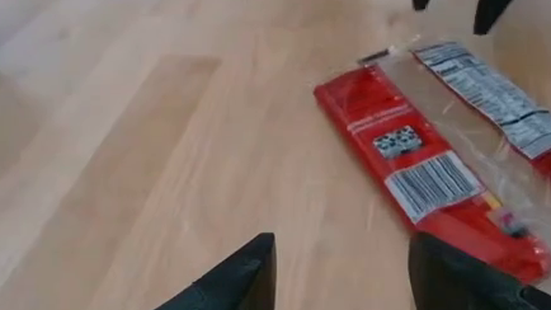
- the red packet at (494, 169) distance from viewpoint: 7.8in
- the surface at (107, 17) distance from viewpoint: 14.7in
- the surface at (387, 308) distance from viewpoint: 6.7in
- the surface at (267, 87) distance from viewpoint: 11.1in
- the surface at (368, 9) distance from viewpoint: 13.2in
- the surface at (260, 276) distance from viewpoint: 3.3in
